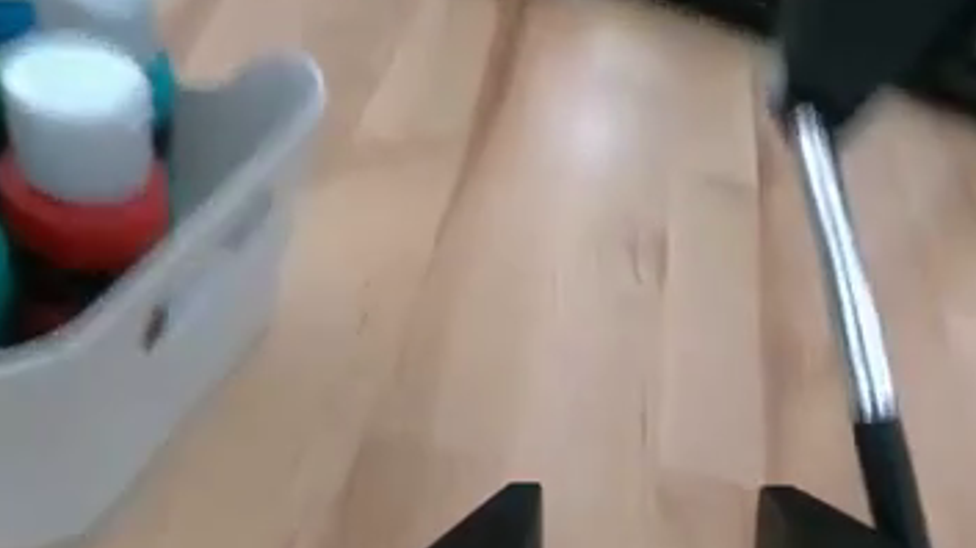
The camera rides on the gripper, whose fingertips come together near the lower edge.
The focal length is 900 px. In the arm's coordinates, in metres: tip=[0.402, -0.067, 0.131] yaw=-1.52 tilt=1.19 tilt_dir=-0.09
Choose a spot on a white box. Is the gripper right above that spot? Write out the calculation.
White box: pixel (15, 452)
Where the gripper would land: below the picture
Error right in the picture ≈ -0.101 m
Error up in the picture ≈ 0.052 m
Picture right, in the arm's axes = (cos(yaw), sin(yaw)) = (cos(-1.52), sin(-1.52)) = (0.051, -0.999)
Picture up, in the arm's axes = (-sin(yaw), cos(yaw)) = (0.999, 0.051)
Move = error right * picture right + error up * picture up = -0.101 * (0.051, -0.999) + 0.052 * (0.999, 0.051) = (0.047, 0.104) m
Target = tip + move = (0.402, -0.067) + (0.047, 0.104) = (0.449, 0.037) m
Length of the move = sqrt(0.047^2 + 0.104^2) = 0.114 m
Lined up (within 0.02 m)? 0.114 >= 0.02, so no
